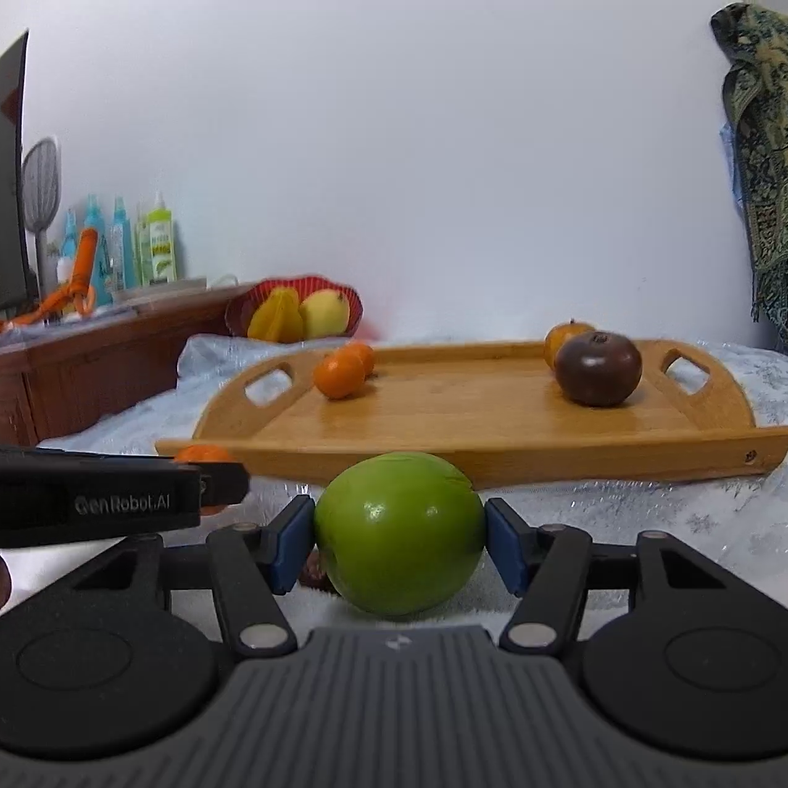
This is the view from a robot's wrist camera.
Judging by the image, how wide do you think the green apple is?
Answer: About 4.7 centimetres.
between the green apple and the dark purple fruit seen at column 598, row 366 which is further from camera
Answer: The dark purple fruit.
Say how far the dark wooden stand seen at column 53, row 388 is from the green apple seen at column 400, row 522.
Answer: About 48.7 centimetres.
